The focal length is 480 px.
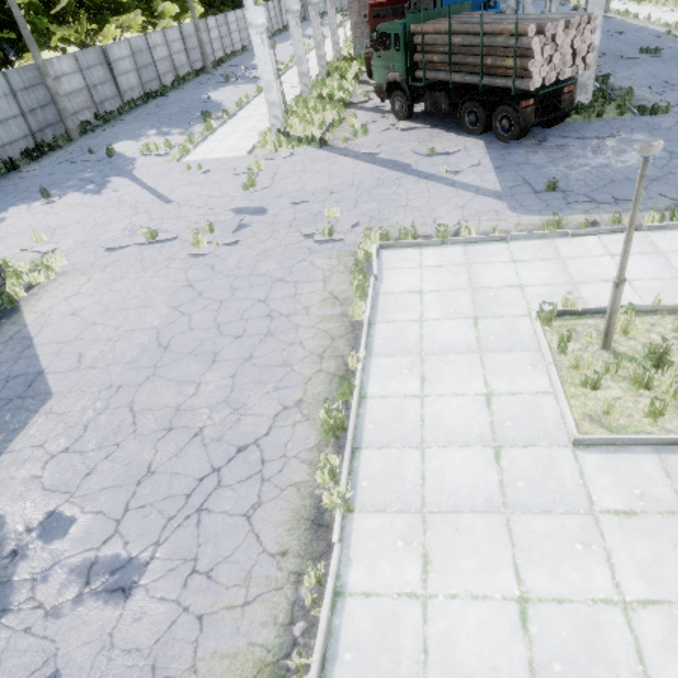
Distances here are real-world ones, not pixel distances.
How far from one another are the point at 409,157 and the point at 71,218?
11.7m

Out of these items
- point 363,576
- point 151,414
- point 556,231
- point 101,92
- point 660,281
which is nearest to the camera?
point 363,576

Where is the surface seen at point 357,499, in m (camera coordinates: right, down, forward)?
(0.25, 2.06, 6.34)

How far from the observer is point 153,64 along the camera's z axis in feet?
118

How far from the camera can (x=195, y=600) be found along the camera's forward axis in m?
5.68

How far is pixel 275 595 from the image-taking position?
556 centimetres

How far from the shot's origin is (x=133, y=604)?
577 cm

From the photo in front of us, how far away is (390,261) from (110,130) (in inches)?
929

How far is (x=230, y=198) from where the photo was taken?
52.3 ft

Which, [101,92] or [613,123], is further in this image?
[101,92]

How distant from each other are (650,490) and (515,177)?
419 inches

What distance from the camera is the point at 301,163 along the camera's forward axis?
17810 mm

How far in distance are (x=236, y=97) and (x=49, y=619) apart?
102 ft

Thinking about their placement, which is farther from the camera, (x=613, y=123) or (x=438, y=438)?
(x=613, y=123)

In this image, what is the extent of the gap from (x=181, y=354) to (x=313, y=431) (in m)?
3.52

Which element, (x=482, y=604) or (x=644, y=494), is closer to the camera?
(x=482, y=604)

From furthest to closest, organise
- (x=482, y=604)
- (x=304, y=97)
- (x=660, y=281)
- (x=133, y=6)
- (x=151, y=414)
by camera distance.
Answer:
(x=133, y=6) → (x=304, y=97) → (x=660, y=281) → (x=151, y=414) → (x=482, y=604)

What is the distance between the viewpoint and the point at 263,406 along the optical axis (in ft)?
26.1

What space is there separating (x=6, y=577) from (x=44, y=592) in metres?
0.65

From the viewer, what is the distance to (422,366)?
8113 millimetres

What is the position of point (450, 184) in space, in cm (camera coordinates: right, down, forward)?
(339, -464, 1418)

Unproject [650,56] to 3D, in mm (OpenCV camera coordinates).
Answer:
(16359, -14838, 23896)

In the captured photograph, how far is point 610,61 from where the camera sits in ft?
80.4
